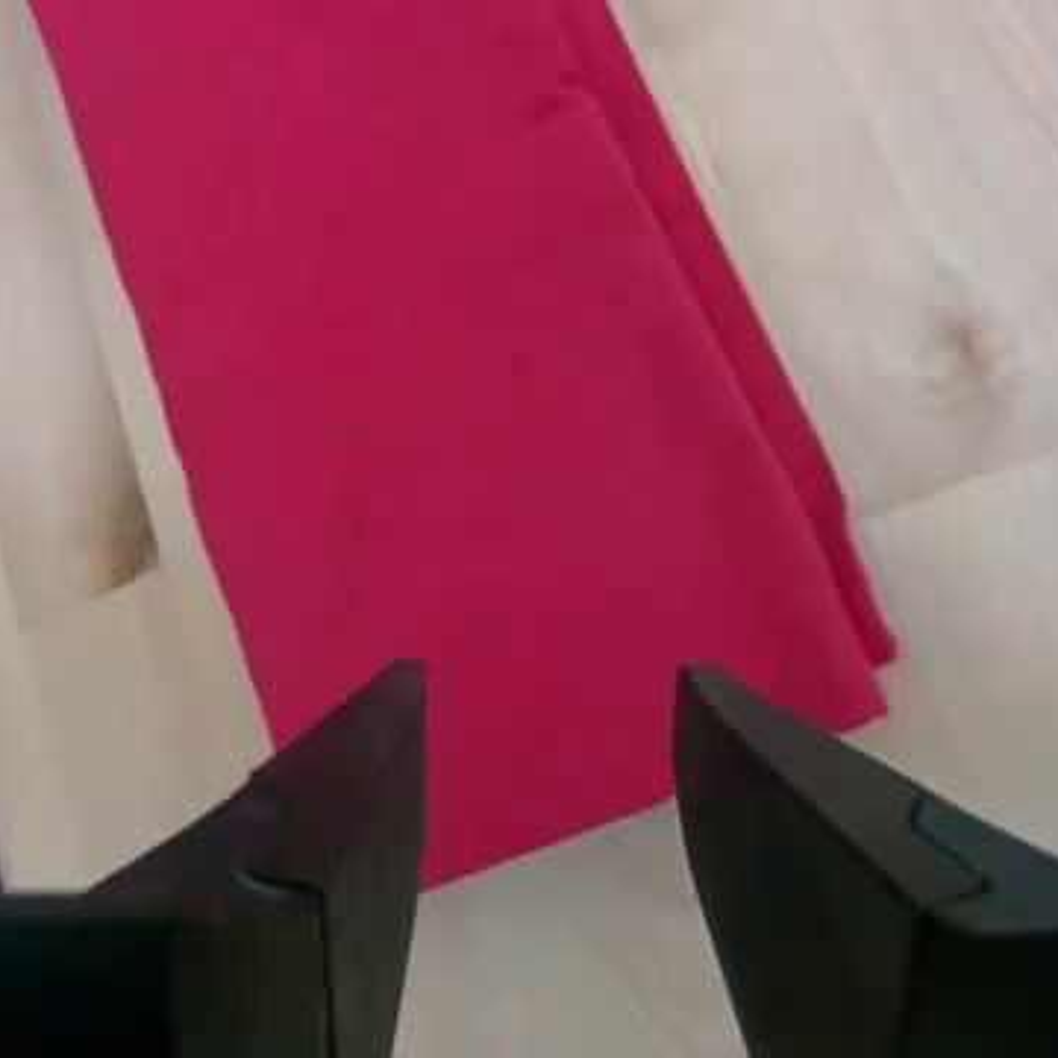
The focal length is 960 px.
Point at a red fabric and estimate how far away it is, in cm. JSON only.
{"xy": [512, 486], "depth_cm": 18.4}
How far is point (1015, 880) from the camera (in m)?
0.061
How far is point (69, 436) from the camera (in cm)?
22.9
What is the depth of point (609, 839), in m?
0.177
